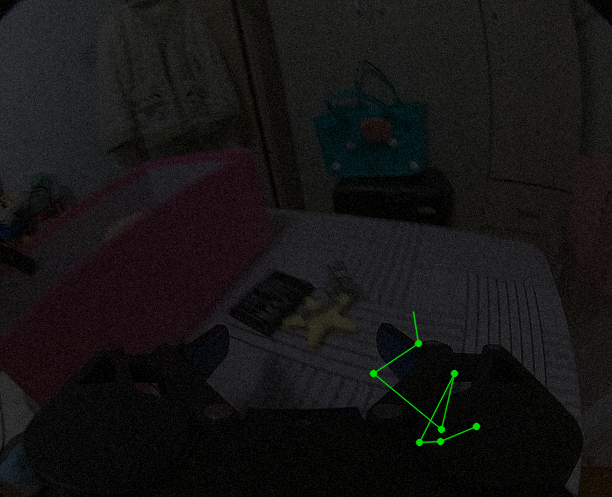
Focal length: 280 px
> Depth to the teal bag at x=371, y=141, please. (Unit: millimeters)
It's about 712 millimetres away.
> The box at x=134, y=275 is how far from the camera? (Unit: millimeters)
Close to 170 millimetres.
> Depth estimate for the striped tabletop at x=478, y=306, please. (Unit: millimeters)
210 millimetres from the camera.
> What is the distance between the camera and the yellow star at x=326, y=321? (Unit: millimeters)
About 216 millimetres from the camera.
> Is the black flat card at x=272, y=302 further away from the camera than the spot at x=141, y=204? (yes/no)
No.
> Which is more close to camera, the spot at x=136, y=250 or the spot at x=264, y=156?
I'd say the spot at x=136, y=250.
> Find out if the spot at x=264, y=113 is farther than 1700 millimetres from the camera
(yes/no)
No.
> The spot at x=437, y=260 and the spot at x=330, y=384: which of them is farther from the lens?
That would be the spot at x=437, y=260.
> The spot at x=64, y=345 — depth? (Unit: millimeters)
Maybe 124 millimetres.
